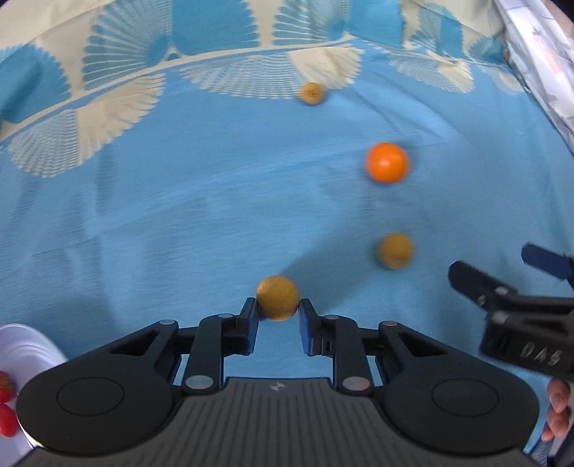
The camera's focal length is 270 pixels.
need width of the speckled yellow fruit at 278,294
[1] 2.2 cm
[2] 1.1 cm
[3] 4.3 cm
1
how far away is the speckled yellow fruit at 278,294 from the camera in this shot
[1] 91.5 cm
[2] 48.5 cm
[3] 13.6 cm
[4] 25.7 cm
3
